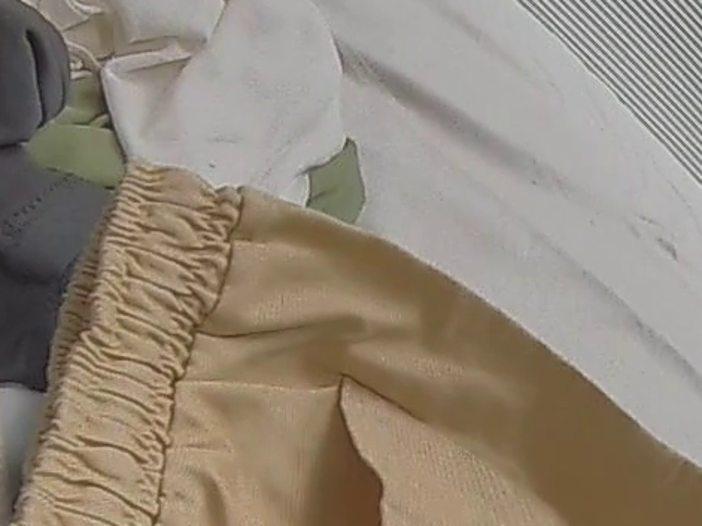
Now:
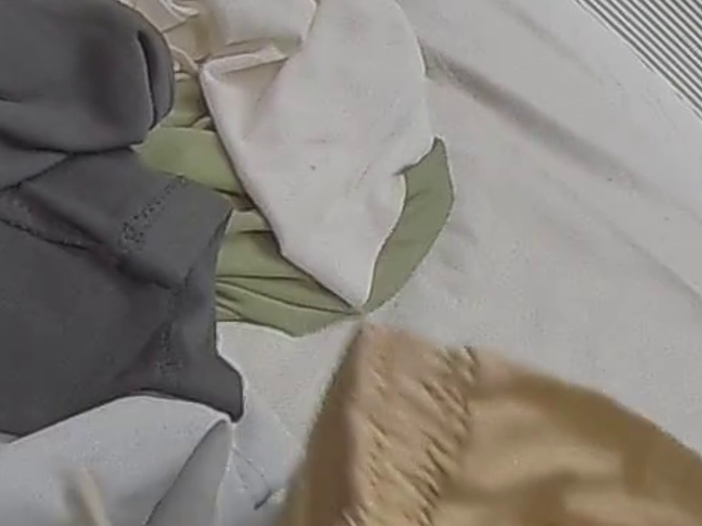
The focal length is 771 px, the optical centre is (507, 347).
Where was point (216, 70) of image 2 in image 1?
[118, 68]
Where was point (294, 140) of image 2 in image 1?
[193, 139]
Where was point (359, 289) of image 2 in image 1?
hidden
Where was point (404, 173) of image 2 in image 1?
[310, 172]
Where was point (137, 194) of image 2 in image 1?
[21, 191]
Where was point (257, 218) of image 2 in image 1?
hidden
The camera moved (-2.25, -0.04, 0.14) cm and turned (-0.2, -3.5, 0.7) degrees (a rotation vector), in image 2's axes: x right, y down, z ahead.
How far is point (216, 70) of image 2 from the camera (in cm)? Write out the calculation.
In image 1: (118, 68)
Lens distortion: too large to triangulate
Depth by eye ≈ 26.3 cm
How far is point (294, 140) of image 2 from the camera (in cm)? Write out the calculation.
In image 1: (193, 139)
Lens distortion: too large to triangulate
Depth by eye ≈ 27.4 cm
